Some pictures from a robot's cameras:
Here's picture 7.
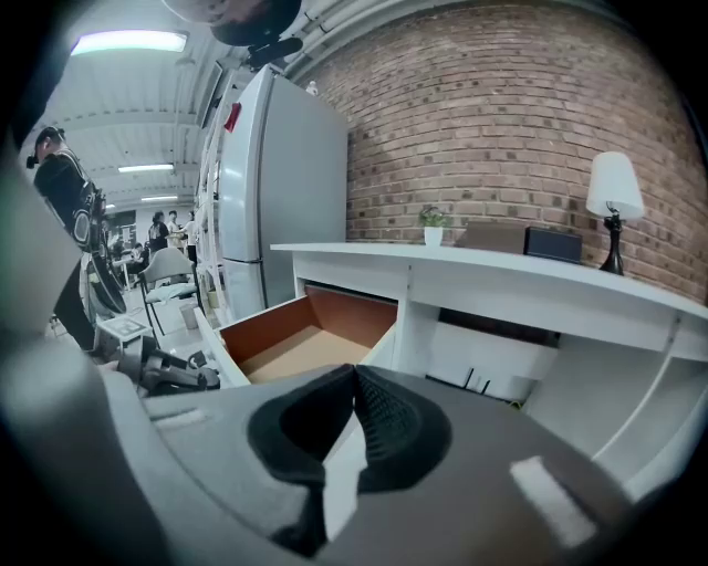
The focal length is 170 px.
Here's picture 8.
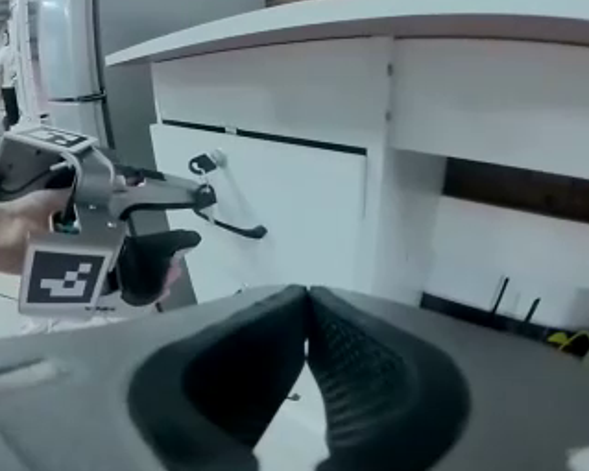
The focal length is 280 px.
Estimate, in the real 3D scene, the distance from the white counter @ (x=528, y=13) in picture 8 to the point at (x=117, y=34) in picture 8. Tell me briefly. Best guess: 61.2 cm.
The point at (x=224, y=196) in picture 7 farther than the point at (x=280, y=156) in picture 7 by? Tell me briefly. 10.6 cm more distance.
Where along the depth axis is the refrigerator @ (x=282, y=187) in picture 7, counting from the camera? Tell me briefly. I'd say 57.3 cm.
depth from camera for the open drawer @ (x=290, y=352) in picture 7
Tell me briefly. Looks like 37.3 cm.
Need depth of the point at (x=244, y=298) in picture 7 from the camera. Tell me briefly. It's 63.5 cm away.
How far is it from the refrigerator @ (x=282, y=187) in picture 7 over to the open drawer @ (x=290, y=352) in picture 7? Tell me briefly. Around 58.2 cm.
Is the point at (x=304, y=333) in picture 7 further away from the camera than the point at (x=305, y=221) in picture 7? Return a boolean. false
